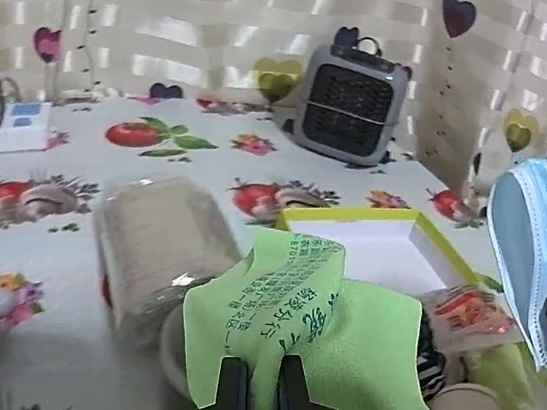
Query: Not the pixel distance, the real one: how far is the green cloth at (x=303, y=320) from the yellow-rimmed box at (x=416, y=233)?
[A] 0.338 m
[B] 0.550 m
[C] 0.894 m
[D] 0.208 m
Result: A
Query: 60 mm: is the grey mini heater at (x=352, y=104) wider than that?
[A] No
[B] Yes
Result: B
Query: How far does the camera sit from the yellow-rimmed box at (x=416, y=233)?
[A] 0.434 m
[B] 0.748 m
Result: A
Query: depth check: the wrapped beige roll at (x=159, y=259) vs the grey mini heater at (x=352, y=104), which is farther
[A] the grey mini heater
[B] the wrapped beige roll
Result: A
